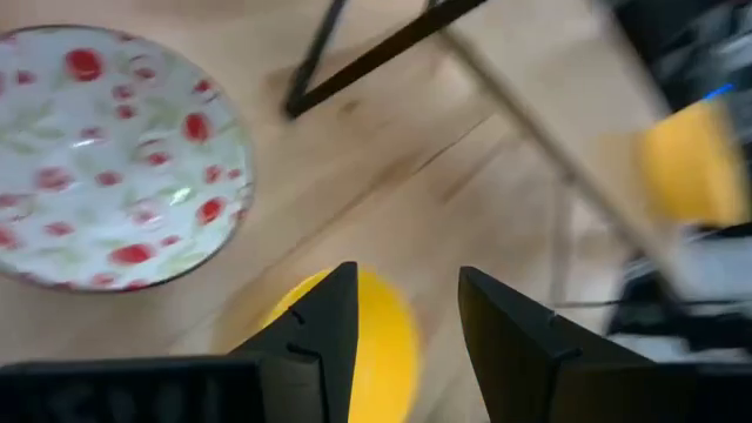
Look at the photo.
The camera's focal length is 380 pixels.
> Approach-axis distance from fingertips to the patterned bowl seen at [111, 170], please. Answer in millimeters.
97 mm
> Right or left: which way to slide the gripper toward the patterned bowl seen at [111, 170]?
left
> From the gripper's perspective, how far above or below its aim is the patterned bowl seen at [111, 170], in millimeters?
up 10 mm
